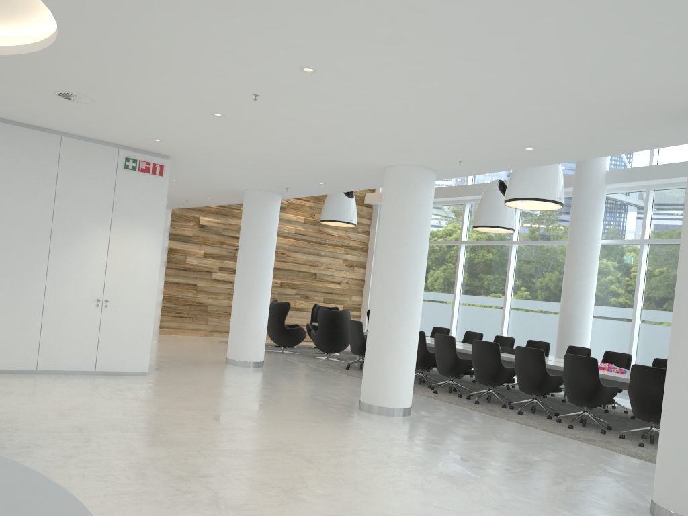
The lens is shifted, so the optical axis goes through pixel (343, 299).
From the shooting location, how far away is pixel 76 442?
480 cm

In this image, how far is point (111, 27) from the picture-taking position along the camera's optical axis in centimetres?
418

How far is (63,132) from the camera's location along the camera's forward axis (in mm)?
7577

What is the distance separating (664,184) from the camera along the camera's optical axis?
1170 centimetres

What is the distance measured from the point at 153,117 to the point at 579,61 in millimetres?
4398

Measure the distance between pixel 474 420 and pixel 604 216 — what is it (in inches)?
289

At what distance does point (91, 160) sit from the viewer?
7.78 meters

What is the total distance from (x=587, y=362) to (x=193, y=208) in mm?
10504

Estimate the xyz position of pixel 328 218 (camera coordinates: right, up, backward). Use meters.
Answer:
(-0.35, 1.85, -13.68)

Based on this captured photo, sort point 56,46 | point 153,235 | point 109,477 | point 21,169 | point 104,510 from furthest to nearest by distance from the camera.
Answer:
point 153,235 > point 21,169 > point 56,46 > point 109,477 > point 104,510

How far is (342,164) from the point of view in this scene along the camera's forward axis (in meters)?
7.70

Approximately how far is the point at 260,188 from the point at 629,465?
702 cm

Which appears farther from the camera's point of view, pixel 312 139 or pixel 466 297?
pixel 466 297

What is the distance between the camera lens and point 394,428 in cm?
666

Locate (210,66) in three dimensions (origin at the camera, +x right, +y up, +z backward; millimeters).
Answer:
(-1056, 1846, -4719)

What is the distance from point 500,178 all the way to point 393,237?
28.7 ft

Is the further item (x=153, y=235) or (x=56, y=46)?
(x=153, y=235)

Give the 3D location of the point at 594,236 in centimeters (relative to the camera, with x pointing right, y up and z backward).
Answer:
(513, 128, -1221)

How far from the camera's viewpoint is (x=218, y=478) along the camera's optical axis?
4299 millimetres

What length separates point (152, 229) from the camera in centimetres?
828

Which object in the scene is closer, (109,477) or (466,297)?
(109,477)

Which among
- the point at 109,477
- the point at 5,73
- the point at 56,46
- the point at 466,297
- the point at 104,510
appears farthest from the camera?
the point at 466,297

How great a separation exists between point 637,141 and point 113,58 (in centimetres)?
461
